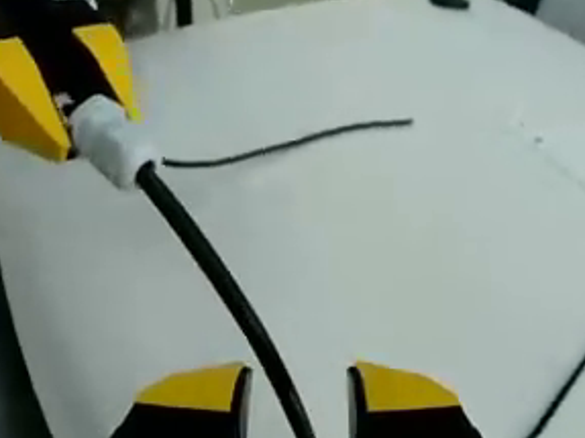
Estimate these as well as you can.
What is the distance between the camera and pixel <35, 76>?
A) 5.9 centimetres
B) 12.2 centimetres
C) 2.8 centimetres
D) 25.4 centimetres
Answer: B) 12.2 centimetres
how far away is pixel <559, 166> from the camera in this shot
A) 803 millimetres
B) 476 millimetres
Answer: B) 476 millimetres
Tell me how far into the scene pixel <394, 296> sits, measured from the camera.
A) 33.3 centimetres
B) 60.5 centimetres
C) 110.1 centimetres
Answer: A) 33.3 centimetres
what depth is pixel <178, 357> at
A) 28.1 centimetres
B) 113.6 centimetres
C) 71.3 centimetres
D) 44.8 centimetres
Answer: A) 28.1 centimetres
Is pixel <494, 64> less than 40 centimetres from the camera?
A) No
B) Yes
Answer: A) No
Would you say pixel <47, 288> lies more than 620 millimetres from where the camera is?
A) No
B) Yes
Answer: A) No
